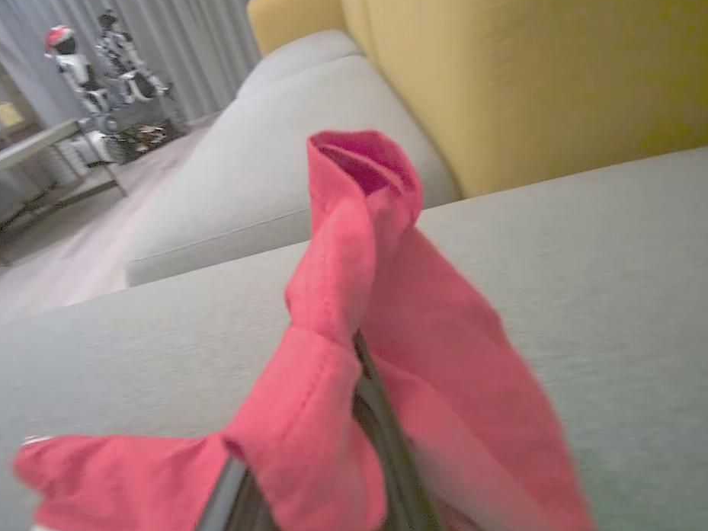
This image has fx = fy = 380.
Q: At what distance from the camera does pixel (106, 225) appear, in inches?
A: 71.7 in
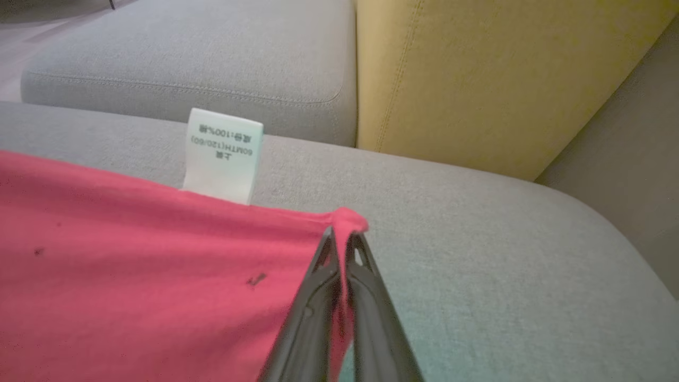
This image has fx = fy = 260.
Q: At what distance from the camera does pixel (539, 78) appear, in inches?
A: 11.7 in
